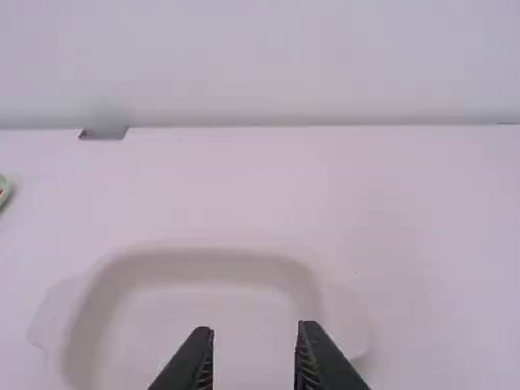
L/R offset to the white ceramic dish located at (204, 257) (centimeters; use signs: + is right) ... -4
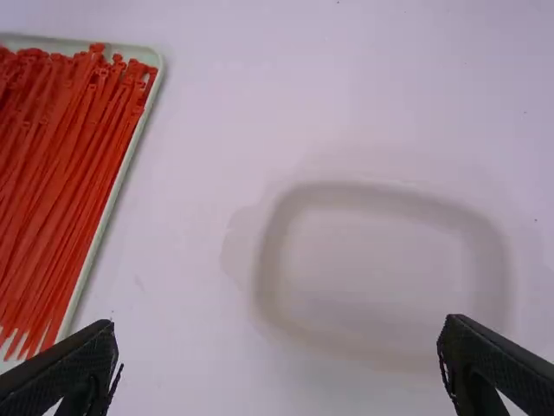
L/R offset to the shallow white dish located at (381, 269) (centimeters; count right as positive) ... 8
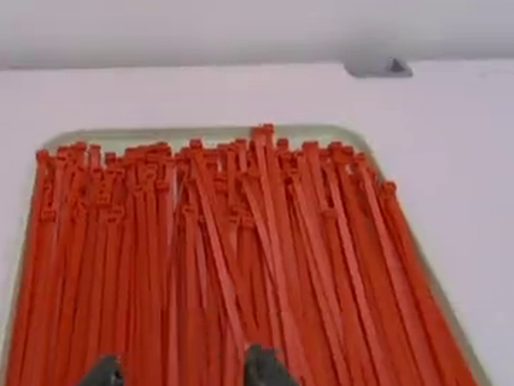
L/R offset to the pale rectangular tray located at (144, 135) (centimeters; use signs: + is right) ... -3
